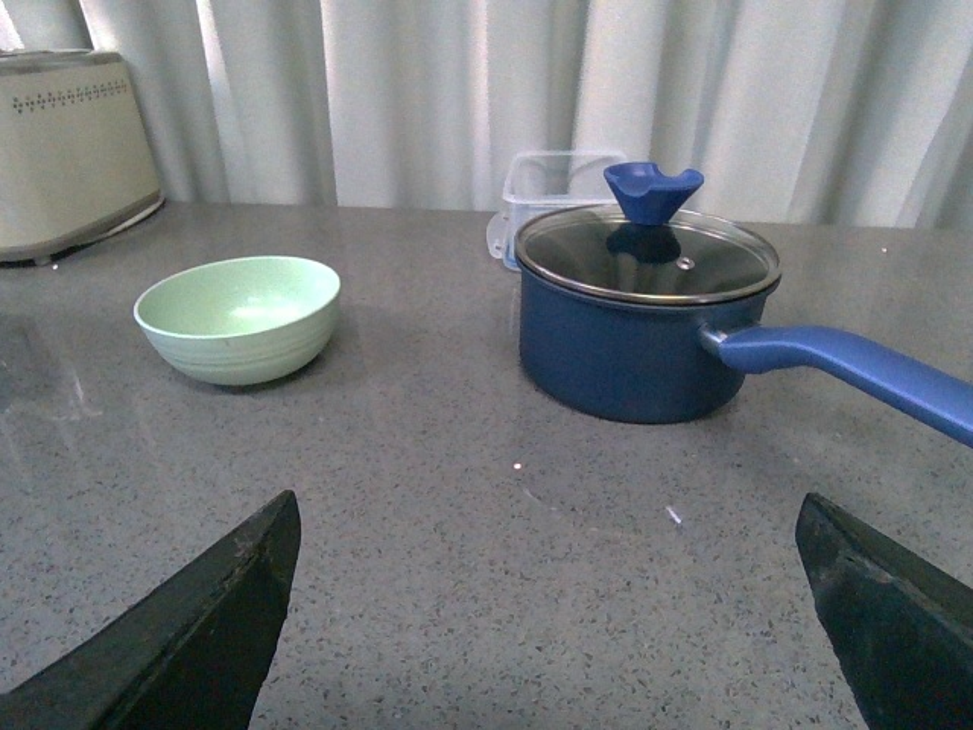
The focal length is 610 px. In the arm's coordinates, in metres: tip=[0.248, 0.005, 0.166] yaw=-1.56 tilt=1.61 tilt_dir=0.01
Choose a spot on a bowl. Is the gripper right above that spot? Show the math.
Bowl: pixel (193, 311)
Going straight down, the gripper lands: below the image
Gap right in the image: about -0.225 m
Gap up in the image: about 0.331 m
Image right, in the arm's axes = (cos(yaw), sin(yaw)) = (cos(-1.56), sin(-1.56)) = (0.011, -1.000)
Image up, in the arm's axes = (-sin(yaw), cos(yaw)) = (1.000, 0.011)
Move = gap right * image right + gap up * image up = -0.225 * (0.011, -1.000) + 0.331 * (1.000, 0.011) = (0.329, 0.229) m
Goal = tip + move = (0.248, 0.005) + (0.329, 0.229) = (0.577, 0.234) m
Length of the move = sqrt(0.329^2 + 0.229^2) = 0.401 m
Lined up (within 0.02 m)? 0.401 >= 0.02, so no
